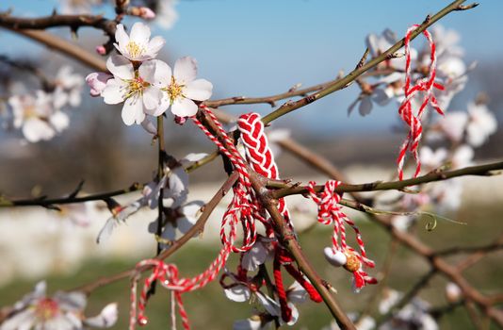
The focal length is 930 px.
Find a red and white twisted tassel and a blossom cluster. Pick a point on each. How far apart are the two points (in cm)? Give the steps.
Red and white twisted tassel: pixel (408, 100), depth ≈ 44.5 cm
Blossom cluster: pixel (148, 79), depth ≈ 44.2 cm
Gap in the image plane ≈ 12.4 cm
Depth gap = 44.5 − 44.2 = 0.3 cm
Distance = √(gap in the image plane² + depth gap²) = √(12.4² + 0.3²) = 12.4 cm
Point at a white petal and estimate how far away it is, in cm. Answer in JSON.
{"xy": [71, 301], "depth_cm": 50.5}
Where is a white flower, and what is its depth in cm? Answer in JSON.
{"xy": [132, 89], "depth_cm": 44.5}
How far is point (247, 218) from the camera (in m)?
0.432
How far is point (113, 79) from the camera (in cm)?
44.3
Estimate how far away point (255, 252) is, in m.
0.441
